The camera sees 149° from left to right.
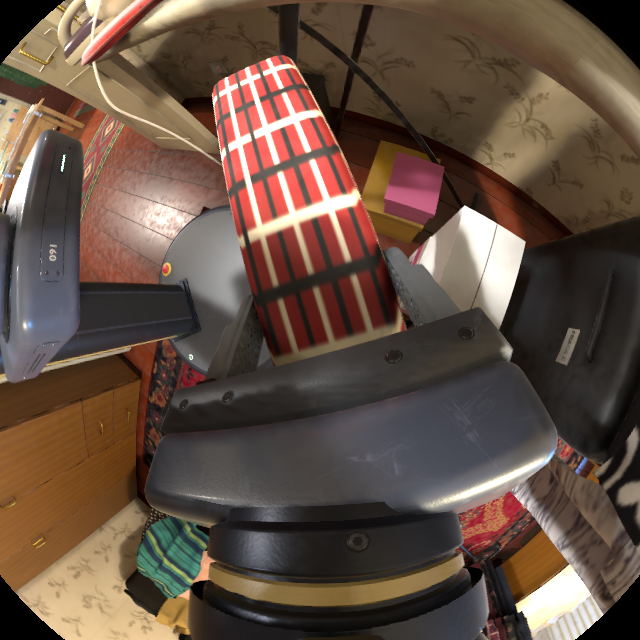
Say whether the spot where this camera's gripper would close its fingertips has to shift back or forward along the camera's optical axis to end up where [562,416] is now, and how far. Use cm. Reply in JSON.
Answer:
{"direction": "forward", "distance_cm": 5.2}

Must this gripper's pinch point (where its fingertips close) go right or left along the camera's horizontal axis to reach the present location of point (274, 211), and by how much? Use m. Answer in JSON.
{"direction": "left", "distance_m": 0.027}

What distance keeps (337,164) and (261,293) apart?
3.48 inches

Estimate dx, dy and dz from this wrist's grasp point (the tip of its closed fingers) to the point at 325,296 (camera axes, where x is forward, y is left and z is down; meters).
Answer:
(-0.026, -0.002, 0.010)

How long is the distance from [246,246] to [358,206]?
68 millimetres

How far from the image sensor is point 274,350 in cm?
13.7

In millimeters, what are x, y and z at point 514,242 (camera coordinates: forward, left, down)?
(306, -322, -128)

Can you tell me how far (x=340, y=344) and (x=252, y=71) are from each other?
9.31 inches

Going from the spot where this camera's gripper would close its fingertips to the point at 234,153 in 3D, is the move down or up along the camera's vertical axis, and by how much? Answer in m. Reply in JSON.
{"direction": "up", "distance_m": 0.091}

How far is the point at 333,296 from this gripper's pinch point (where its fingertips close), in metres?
0.029

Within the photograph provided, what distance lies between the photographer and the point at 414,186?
0.518 m

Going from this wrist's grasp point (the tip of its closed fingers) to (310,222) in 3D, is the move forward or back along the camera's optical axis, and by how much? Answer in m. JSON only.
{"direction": "back", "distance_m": 0.027}

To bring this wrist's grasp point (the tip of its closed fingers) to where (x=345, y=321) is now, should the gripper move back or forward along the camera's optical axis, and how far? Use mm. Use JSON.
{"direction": "back", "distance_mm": 27}

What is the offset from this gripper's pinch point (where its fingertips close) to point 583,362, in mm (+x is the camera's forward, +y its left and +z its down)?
(48, -375, 83)

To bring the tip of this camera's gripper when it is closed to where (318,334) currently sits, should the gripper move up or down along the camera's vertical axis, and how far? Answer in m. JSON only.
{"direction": "down", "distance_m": 0.030}

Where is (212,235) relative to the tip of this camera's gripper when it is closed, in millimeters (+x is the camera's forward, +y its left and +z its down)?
(551, 345, -247)

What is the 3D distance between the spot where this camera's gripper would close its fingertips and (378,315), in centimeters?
4.6

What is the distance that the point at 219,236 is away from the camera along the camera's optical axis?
2.301 feet

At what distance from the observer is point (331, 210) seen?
125 mm

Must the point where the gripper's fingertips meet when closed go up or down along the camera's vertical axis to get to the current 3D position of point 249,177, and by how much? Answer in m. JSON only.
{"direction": "up", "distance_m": 0.067}
